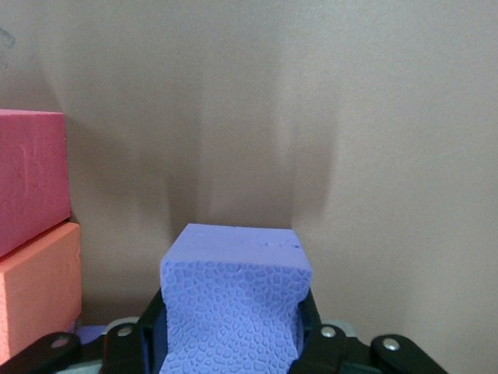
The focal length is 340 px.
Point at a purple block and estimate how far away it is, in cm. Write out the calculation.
Location: (234, 283)
Endpoints: (166, 306), (297, 310)
Size in pixels = sqrt((297 - 166)^2 + (310 - 306)^2) = 131 px
Actual size: about 5.4 cm
Depth = focal length * actual size / size in pixels = 340 * 5.4 / 131 = 14.0 cm
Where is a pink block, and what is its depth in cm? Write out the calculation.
Location: (22, 200)
Endpoints: (22, 111), (22, 242)
Size in pixels = 242 - 111 = 131 px
Actual size: about 5.9 cm
Depth = focal length * actual size / size in pixels = 340 * 5.9 / 131 = 15.3 cm
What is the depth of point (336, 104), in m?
0.18
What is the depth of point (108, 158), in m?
0.18
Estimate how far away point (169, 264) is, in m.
0.13
